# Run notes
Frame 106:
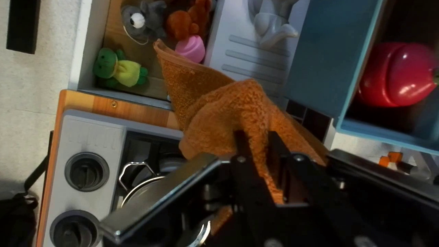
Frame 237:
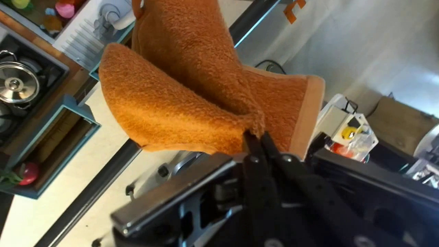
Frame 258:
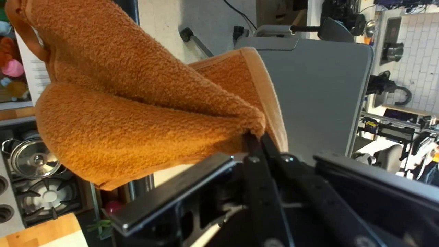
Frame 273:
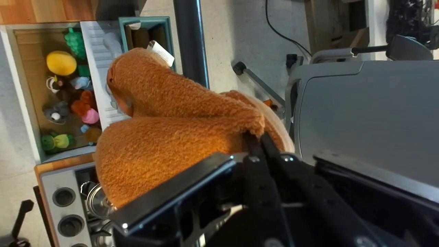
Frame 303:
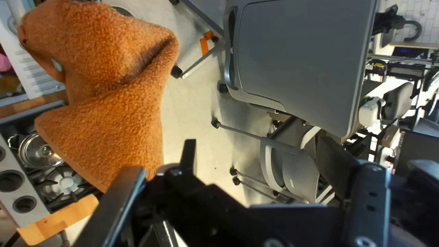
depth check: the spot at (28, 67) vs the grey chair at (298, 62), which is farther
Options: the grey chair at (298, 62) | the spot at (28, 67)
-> the grey chair at (298, 62)
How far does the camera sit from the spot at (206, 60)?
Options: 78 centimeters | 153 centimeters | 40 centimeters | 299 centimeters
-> 153 centimeters
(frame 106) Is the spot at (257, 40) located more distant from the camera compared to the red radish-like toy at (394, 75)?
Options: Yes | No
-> Yes
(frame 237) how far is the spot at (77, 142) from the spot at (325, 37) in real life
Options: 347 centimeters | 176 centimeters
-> 176 centimeters
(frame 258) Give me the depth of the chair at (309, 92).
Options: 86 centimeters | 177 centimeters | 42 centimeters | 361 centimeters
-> 86 centimeters
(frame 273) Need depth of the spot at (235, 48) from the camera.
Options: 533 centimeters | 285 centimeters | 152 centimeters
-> 152 centimeters
